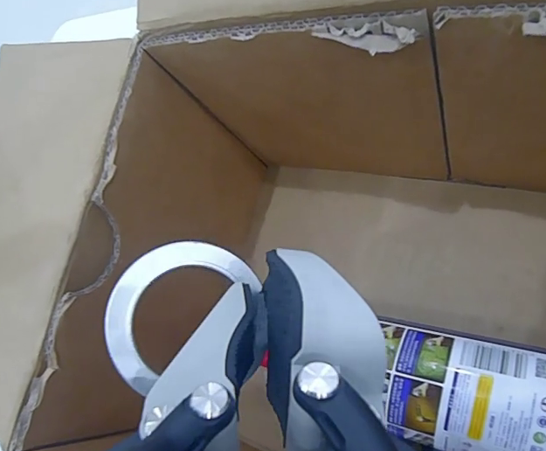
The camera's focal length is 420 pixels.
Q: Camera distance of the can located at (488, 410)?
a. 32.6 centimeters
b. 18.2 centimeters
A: b. 18.2 centimeters
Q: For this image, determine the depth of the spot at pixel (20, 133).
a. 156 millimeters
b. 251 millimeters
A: b. 251 millimeters
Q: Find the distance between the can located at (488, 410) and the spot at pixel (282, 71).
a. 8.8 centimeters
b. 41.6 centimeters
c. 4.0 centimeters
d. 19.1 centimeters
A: d. 19.1 centimeters
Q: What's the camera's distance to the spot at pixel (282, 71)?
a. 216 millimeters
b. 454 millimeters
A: a. 216 millimeters
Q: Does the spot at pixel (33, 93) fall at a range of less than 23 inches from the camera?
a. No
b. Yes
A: b. Yes
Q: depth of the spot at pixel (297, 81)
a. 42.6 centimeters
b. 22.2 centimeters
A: b. 22.2 centimeters
